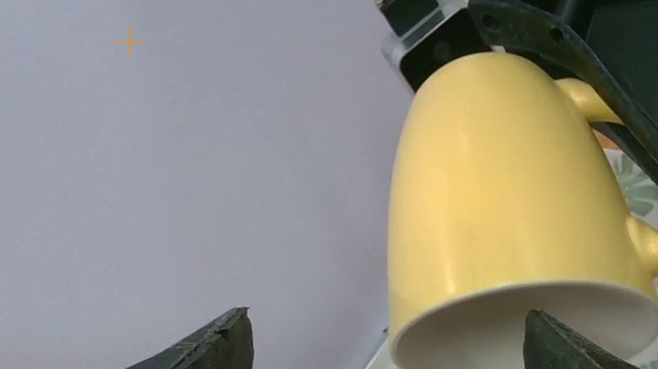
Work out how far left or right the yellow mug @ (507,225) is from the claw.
0.032 m to the right.
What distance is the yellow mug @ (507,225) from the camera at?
0.150 m.
